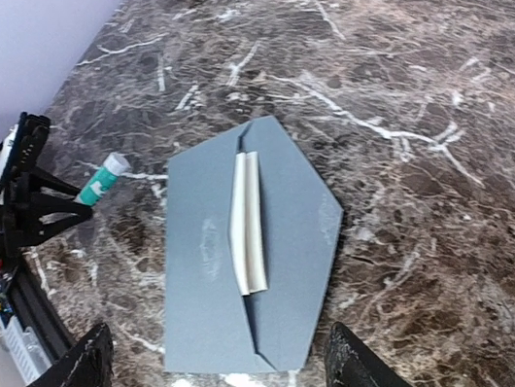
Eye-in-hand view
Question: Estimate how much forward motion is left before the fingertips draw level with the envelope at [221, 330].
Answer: 99 mm.

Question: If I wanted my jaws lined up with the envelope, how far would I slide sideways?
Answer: Right: 2 mm.

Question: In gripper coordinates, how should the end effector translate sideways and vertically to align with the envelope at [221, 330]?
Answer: Right: 2 mm; down: 123 mm.

